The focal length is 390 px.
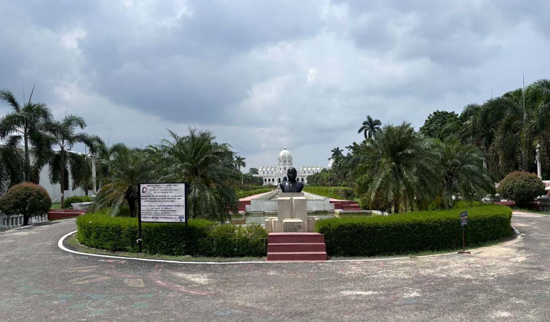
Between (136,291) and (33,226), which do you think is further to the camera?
(33,226)

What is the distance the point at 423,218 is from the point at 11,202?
20.0m

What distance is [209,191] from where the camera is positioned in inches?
562

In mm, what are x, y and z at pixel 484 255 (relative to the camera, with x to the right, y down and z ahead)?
(5782, 2614, 10789)

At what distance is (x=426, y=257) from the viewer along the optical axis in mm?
10711

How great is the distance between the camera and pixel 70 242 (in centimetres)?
1402

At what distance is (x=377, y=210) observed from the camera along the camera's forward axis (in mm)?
25359

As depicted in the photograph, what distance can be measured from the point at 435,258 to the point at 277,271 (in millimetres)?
4420

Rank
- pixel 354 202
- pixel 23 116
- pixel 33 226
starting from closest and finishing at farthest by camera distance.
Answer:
pixel 33 226
pixel 23 116
pixel 354 202

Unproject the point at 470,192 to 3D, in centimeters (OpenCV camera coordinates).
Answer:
(913, 149, 1825)

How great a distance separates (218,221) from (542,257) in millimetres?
10459

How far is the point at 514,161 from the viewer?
98.1ft

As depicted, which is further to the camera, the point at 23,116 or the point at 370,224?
the point at 23,116

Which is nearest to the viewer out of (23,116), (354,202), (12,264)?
(12,264)

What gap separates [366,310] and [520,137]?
2773 cm

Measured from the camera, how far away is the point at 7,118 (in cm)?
2419

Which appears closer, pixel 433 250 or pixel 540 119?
pixel 433 250

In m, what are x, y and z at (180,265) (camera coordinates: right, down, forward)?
(-2.45, 2.70, 10.13)

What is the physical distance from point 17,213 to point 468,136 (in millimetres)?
38313

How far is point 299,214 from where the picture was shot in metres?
12.9

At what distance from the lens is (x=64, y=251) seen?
12.2 m

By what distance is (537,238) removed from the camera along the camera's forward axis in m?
13.5

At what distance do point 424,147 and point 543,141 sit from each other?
507 inches
